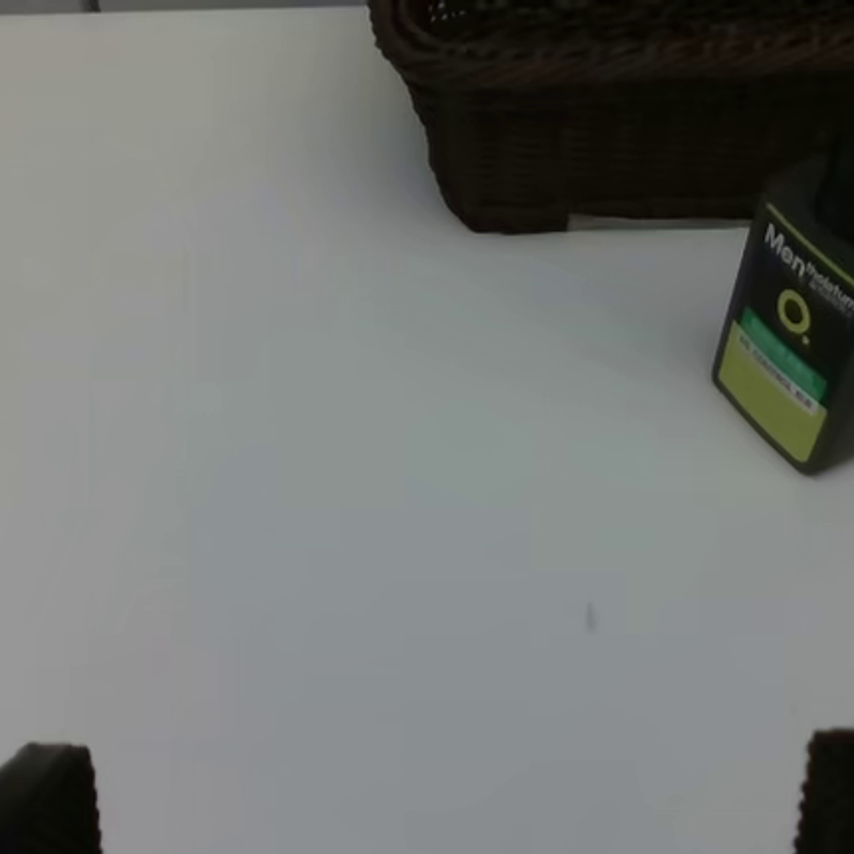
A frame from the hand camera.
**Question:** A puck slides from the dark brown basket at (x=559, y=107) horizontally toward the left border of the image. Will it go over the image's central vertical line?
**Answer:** Yes.

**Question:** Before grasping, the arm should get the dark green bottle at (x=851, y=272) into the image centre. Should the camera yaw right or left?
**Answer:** Right.

